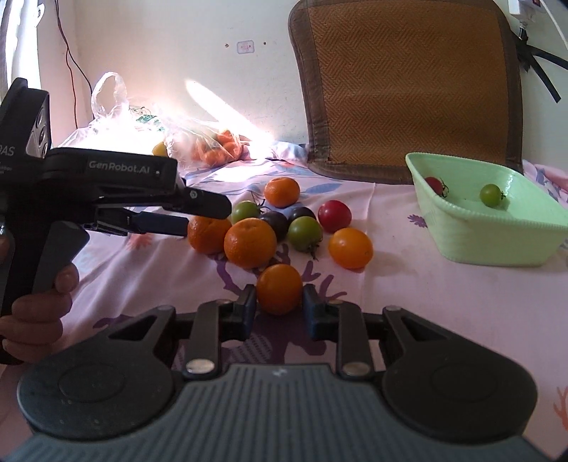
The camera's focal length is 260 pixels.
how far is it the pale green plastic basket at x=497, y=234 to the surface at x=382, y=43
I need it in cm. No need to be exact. 33 centimeters.
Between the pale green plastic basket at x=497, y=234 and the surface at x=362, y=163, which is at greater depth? The surface at x=362, y=163.
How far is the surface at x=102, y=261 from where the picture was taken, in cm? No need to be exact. 22 centimeters.
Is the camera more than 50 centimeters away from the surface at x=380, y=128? No.
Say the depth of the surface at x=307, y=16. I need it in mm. 324 millimeters.
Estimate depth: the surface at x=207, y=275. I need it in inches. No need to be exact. 8 inches.
